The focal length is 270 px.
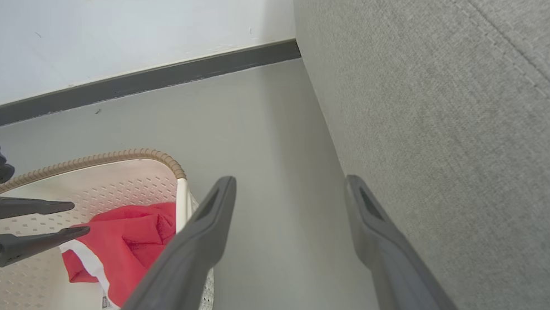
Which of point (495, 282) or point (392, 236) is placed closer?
point (392, 236)

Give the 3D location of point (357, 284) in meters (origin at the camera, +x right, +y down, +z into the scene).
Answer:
(0.115, 0.180, 0.360)

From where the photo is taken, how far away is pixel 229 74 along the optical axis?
0.620 meters

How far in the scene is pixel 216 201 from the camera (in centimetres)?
9.8

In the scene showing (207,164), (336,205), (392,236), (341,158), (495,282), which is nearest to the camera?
(392,236)

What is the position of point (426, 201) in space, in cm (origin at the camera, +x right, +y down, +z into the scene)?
(8.7, 2.6, 14.8)

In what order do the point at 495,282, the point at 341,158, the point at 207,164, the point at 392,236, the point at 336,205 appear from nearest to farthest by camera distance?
the point at 392,236 < the point at 495,282 < the point at 341,158 < the point at 336,205 < the point at 207,164

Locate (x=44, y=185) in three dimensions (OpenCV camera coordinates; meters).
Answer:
(-0.290, 0.039, 0.363)

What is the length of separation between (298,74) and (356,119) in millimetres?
372

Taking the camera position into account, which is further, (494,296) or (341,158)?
(341,158)

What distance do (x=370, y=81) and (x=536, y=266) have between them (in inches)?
5.89

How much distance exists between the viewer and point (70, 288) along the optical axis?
1.366 ft

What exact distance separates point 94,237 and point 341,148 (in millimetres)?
321

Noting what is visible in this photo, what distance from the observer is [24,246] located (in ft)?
0.817

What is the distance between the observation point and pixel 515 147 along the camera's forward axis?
0.103 m

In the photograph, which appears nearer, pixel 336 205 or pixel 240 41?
pixel 336 205

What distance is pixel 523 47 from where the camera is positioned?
10.7 centimetres

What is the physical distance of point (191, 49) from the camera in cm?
57.5

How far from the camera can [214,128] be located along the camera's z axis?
548 millimetres

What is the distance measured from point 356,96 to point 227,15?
15.35 inches

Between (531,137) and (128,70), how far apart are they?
659mm

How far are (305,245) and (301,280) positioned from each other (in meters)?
0.050

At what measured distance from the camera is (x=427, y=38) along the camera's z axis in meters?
0.147
